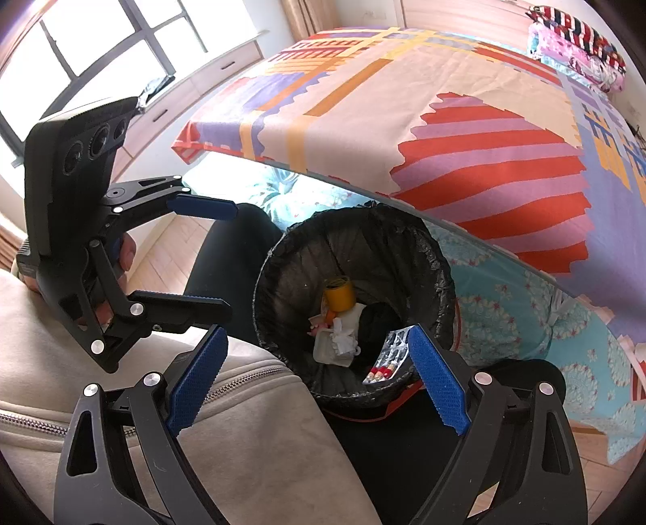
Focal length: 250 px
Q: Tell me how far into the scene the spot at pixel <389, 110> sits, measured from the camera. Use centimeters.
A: approx. 21 centimeters
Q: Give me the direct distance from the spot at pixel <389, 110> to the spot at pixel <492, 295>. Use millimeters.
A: approx. 324 millimeters
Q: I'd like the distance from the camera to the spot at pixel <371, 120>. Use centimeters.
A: approx. 21 centimeters
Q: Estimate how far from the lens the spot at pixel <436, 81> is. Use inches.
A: approx. 9 inches
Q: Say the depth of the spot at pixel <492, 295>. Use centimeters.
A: approx. 34 centimeters
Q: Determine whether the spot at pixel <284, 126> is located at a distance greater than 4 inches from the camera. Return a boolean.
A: true
